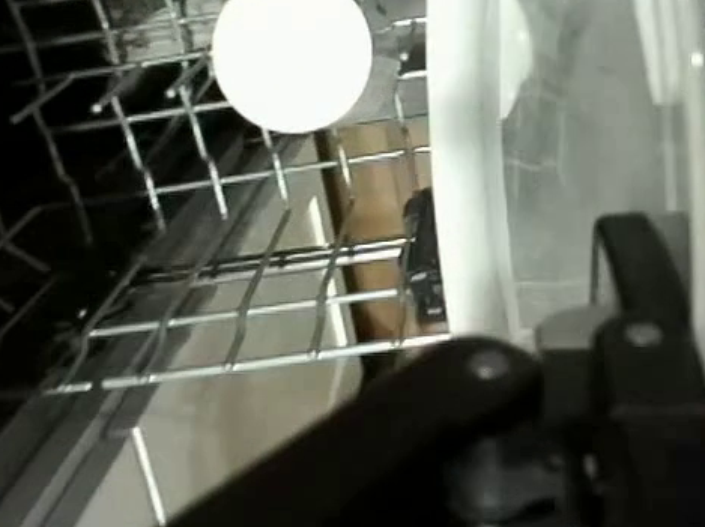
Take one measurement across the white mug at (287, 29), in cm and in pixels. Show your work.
True size ~ 8.2 cm
Opposite edges: (211, 48), (367, 10)
Apparent size = sqrt((367 - 211)**2 + (48 - 10)**2) = 161 px
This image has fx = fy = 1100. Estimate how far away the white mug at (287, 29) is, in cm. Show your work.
Distance = focal length * true size / apparent size = 1100 * 8.2 / 161 = 56.0 cm
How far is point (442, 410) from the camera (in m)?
0.11
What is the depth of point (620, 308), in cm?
14.1
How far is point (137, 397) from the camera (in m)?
0.63
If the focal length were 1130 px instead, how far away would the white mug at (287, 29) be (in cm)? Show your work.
Distance = focal length * true size / apparent size = 1130 * 8.2 / 161 = 57.6 cm
